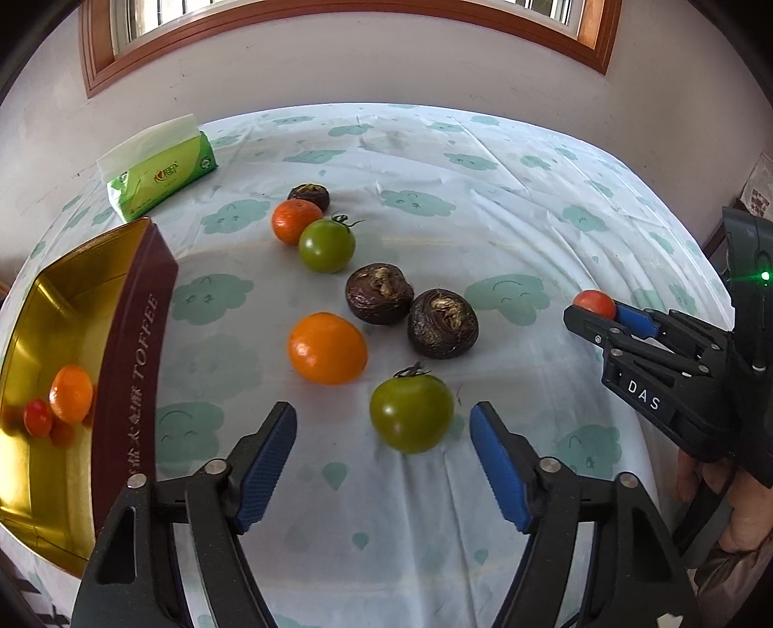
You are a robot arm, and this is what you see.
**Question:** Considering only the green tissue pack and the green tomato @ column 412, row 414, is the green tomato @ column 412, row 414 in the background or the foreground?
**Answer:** The foreground.

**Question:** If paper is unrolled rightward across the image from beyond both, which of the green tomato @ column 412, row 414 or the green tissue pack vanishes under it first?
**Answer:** The green tissue pack.

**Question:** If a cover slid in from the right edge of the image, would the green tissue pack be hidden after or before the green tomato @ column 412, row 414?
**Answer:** After.

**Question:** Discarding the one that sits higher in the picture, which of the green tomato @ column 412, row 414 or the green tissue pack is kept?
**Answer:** The green tomato.

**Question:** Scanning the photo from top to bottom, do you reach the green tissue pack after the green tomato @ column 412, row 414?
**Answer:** No.

